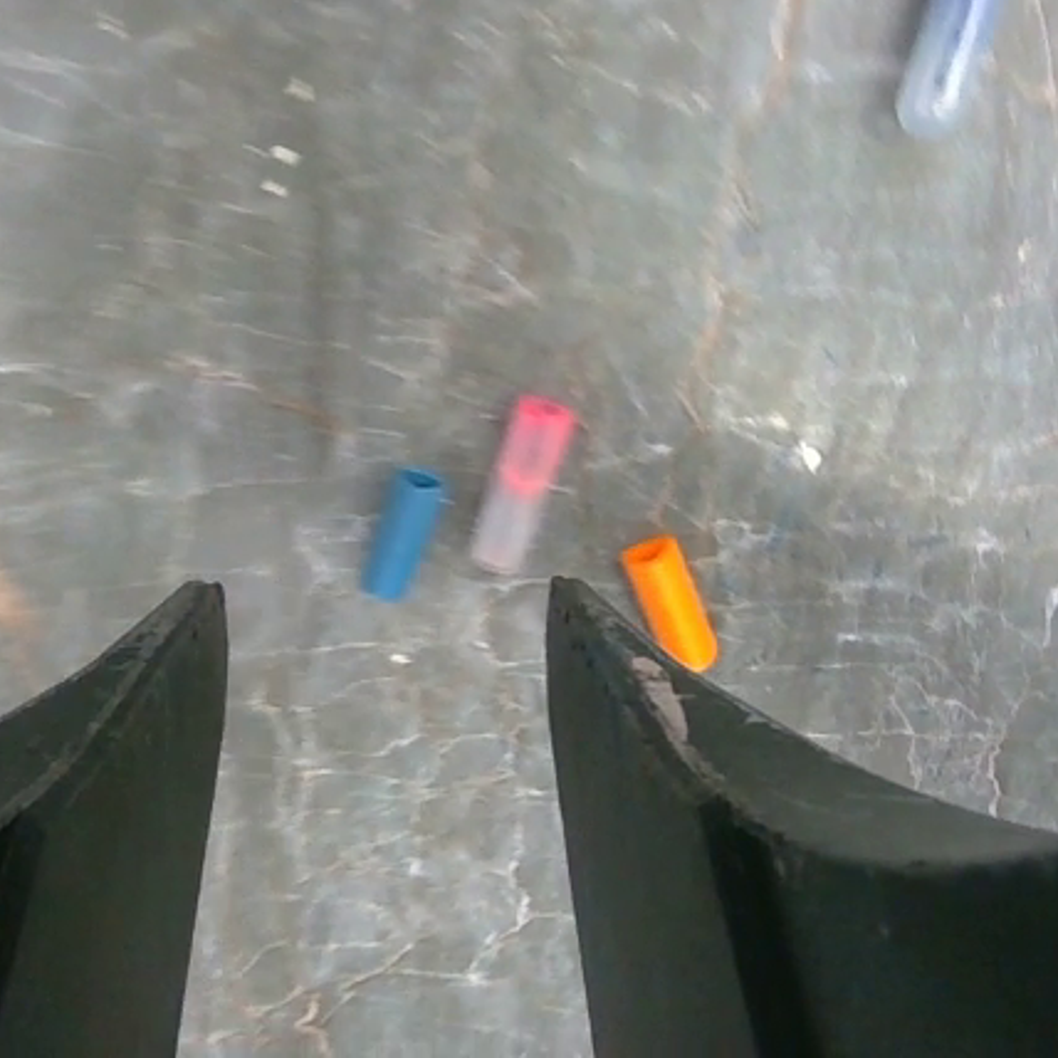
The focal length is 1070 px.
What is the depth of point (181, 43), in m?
0.224
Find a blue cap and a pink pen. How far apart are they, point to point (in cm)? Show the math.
Blue cap: at (406, 527), depth ≈ 24.3 cm
Pink pen: at (537, 438), depth ≈ 23.4 cm
Gap in the image plane ≈ 3.5 cm
Depth gap = 24.3 − 23.4 = 0.9 cm
Straight-line distance = √(gap in the image plane² + depth gap²) = √(3.5² + 0.9²) = 3.6 cm
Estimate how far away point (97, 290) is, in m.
0.243
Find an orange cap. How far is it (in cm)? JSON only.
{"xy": [653, 562], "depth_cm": 23.9}
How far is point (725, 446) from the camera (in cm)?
23.7
